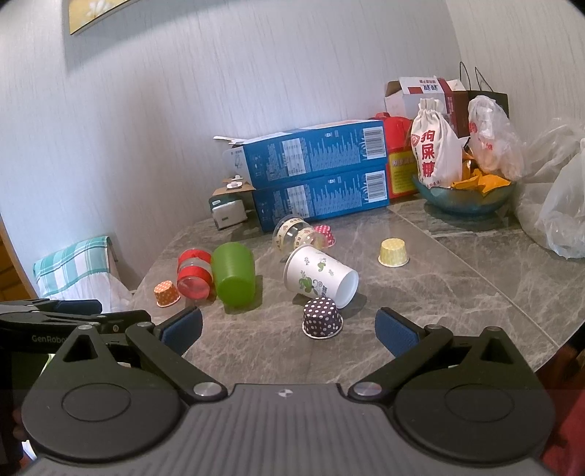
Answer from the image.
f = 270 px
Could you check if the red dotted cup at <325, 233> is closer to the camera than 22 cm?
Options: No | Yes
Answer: No
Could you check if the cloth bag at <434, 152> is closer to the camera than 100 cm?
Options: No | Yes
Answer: Yes
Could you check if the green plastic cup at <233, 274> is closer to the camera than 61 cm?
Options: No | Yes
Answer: Yes
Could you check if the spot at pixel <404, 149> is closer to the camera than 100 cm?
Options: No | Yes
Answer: Yes
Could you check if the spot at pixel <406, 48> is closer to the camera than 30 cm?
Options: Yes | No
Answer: No
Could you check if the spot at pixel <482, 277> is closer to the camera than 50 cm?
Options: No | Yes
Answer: Yes
